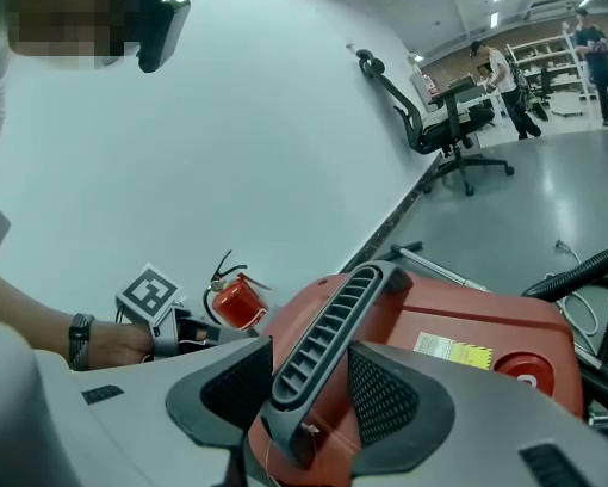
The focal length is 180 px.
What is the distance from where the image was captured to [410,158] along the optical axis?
1261mm

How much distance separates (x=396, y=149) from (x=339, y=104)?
1.826 ft

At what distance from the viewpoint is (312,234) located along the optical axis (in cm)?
77.5

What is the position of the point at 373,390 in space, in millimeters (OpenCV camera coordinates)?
(35, 74, 71)

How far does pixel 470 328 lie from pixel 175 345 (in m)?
0.281

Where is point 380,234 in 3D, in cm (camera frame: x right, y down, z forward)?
(44.6, -5.4, 99.6)

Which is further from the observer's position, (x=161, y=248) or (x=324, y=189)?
(x=324, y=189)

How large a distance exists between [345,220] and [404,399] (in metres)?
0.855

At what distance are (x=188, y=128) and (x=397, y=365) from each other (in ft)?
2.604

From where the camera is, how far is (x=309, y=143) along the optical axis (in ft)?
2.537

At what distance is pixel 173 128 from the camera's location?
0.495 meters

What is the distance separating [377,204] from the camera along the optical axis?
100.4 centimetres

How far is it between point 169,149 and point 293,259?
24.04 inches

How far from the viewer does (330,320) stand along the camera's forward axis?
0.351 feet

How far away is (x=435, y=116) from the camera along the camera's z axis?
0.840m

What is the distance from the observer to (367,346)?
0.289 ft

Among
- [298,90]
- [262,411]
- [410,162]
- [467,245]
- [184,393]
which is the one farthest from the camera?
[410,162]

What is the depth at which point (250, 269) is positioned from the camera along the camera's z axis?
2.097 feet

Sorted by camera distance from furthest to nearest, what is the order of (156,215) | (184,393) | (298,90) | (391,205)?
(391,205) > (298,90) > (156,215) > (184,393)

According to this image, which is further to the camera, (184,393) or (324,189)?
(324,189)

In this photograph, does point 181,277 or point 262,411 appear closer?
point 262,411

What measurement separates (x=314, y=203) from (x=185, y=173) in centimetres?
51.3

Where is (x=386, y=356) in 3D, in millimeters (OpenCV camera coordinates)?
(40, 55, 74)
